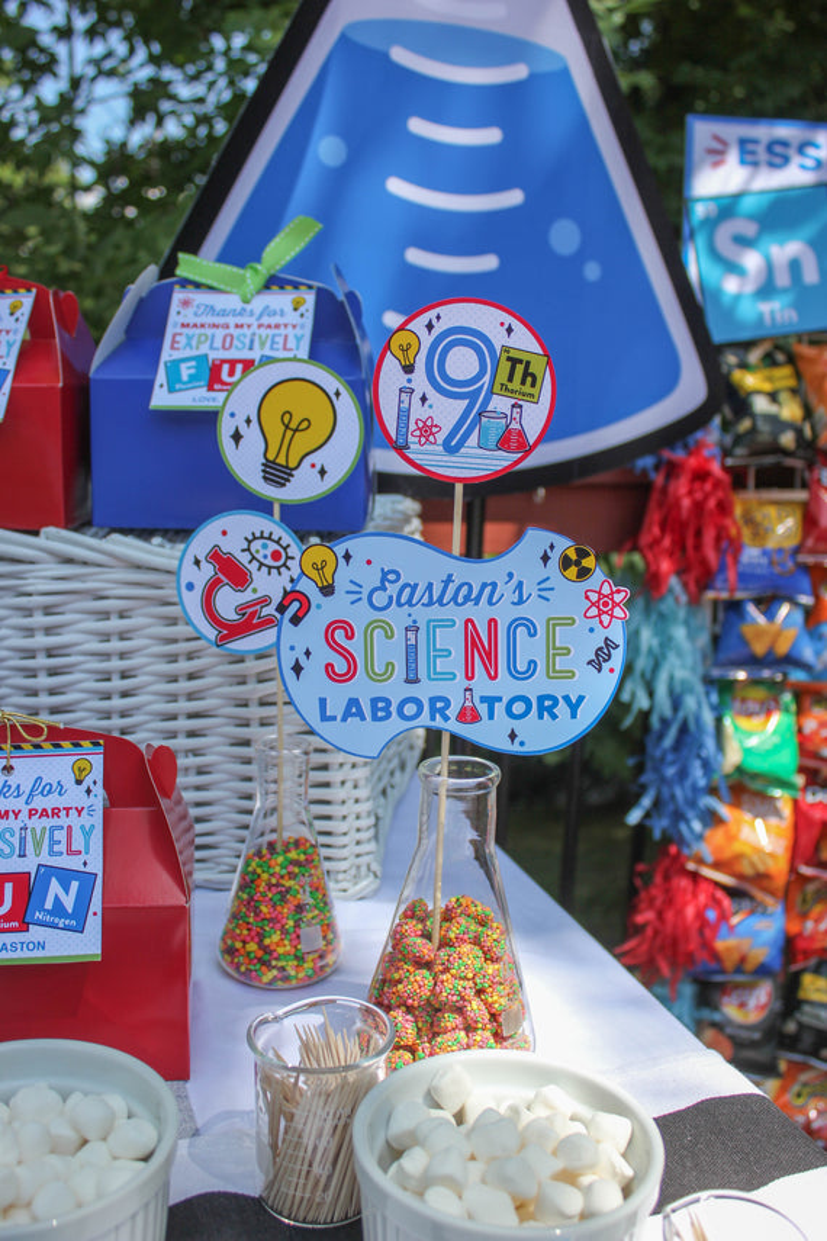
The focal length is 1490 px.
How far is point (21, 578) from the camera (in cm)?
87.2
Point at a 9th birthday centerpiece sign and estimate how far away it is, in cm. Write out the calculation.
Position in the image: (438, 601)
Edge pixels: (447, 732), (473, 301)
Span in pixels = √((473 - 447)² + (732 - 301)²) = 432 px
Physical span ≈ 20.5 cm
Distance from the camera = focal length · physical span / span in pixels = 1490 · 20.5 / 432 = 70.7 cm
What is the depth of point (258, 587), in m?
0.77
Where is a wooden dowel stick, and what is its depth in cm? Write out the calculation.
Position in the image: (444, 754)
Edge pixels: (435, 949), (457, 484)
Span in pixels = √((457 - 435)² + (949 - 484)²) = 466 px
Physical span ≈ 22.8 cm
Distance from the camera = focal length · physical span / span in pixels = 1490 · 22.8 / 466 = 72.9 cm
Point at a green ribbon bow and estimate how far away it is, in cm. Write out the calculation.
Position in the image: (253, 270)
Edge pixels: (176, 275), (321, 225)
Span in pixels = √((321 - 176)² + (275 - 225)²) = 153 px
Physical span ≈ 9.6 cm
Distance from the camera = focal length · physical span / span in pixels = 1490 · 9.6 / 153 = 93.5 cm
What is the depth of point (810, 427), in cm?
140.0
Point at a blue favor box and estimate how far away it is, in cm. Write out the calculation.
Position in the image: (186, 439)
Edge pixels: (93, 441), (369, 395)
Span in pixels = √((369 - 93)² + (441 - 395)²) = 280 px
Physical span ≈ 17.0 cm
Distance from the camera = focal length · physical span / span in pixels = 1490 · 17.0 / 280 = 90.5 cm
